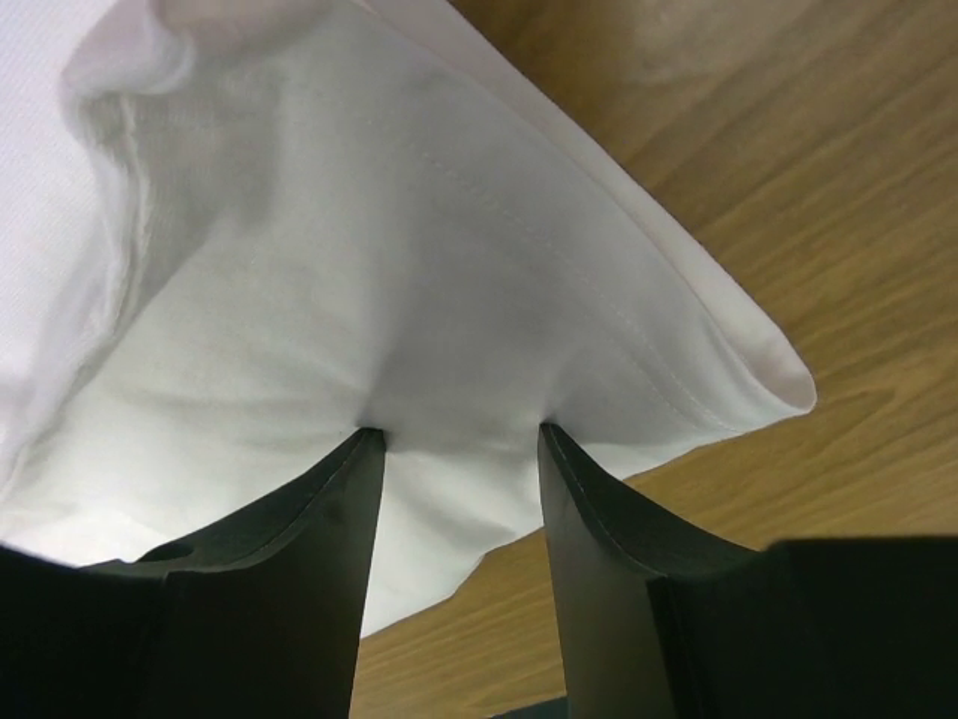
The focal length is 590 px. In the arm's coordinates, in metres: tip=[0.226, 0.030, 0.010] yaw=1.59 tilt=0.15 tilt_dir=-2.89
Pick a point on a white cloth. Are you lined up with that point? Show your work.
White cloth: at (310, 223)
Where the gripper would land: (459, 436)
Offset right in the image ≈ -0.026 m
Offset up in the image ≈ 0.061 m
Image right, in the arm's axes = (cos(yaw), sin(yaw)) = (cos(1.59), sin(1.59)) = (-0.019, 1.000)
Image up, in the arm's axes = (-sin(yaw), cos(yaw)) = (-1.000, -0.019)
Move = offset right × image right + offset up × image up = -0.026 × (-0.019, 1.000) + 0.061 × (-1.000, -0.019) = (-0.061, -0.027) m
New position = tip + move = (0.226, 0.030) + (-0.061, -0.027) = (0.165, 0.003) m
Distance to move = √((-0.061)² + (-0.027)²) = 0.067 m
Lined up (within 0.02 m)? 0.067 ≥ 0.02, so no
